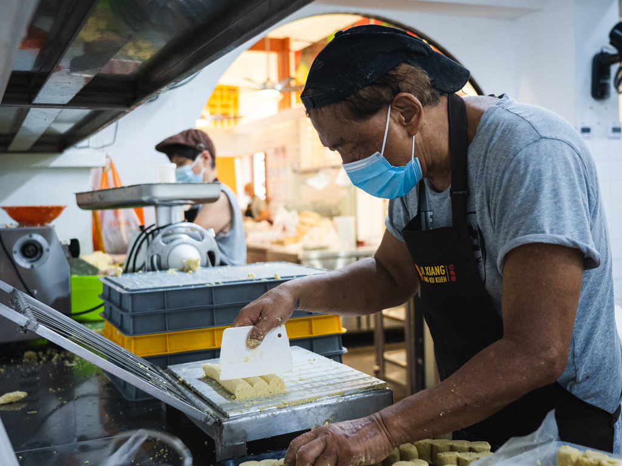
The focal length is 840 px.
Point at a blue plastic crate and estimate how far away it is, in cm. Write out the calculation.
Pixel: (215, 354)
Endpoints: (111, 380), (341, 340)
Apparent size = √((341 - 111)² + (380 - 340)²) = 233 px
Actual size ≈ 55.7 cm
Distance from the camera = focal length × actual size / apparent size = 840 × 55.7 / 233 = 200.8 cm
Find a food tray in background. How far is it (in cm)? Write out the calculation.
Pixel: (212, 337)
Endpoints: (108, 338), (339, 326)
Apparent size = √((339 - 108)² + (338 - 326)²) = 231 px
Actual size ≈ 55.8 cm
Distance from the camera = focal length × actual size / apparent size = 840 × 55.8 / 231 = 202.9 cm
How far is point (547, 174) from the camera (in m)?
1.542
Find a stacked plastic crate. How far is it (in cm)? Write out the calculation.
Pixel: (201, 312)
Endpoints: (104, 318), (337, 316)
Apparent size = √((337 - 104)² + (318 - 316)²) = 233 px
Actual size ≈ 56.3 cm
Distance from the camera = focal length × actual size / apparent size = 840 × 56.3 / 233 = 203.0 cm
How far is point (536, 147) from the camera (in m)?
1.568
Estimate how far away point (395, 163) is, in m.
1.732
